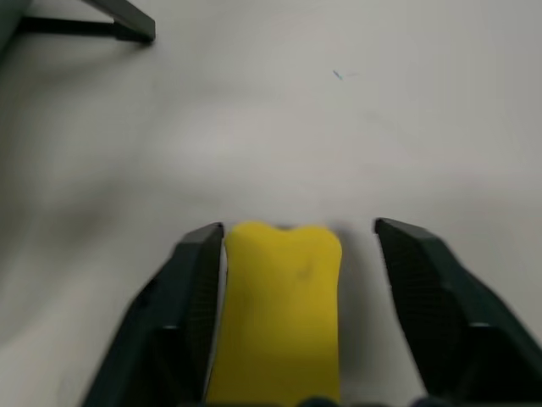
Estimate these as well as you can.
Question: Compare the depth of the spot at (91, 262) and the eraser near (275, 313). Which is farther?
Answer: spot at (91, 262)

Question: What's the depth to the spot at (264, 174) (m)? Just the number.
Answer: 0.129

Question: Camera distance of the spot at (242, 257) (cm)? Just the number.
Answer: 9.8

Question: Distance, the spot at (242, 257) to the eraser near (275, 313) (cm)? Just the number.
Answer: 1.9

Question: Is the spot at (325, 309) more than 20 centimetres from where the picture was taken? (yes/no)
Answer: No.

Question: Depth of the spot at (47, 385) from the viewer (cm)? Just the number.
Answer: 9.6

